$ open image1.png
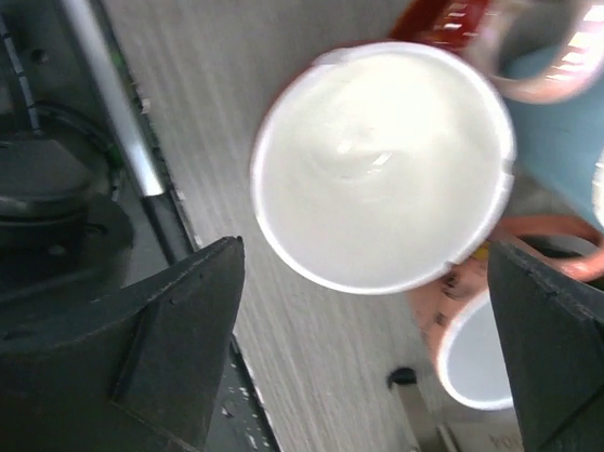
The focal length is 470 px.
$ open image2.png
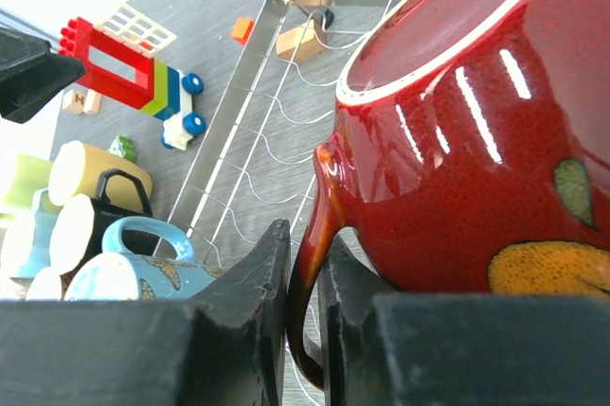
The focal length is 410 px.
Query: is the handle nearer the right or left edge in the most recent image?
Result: left
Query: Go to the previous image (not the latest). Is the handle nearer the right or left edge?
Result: right
